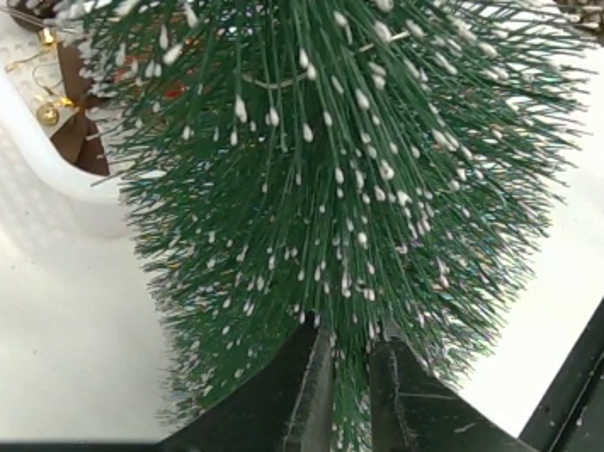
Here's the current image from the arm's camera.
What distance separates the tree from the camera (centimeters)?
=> Around 11.8 cm
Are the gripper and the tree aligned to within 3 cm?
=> No
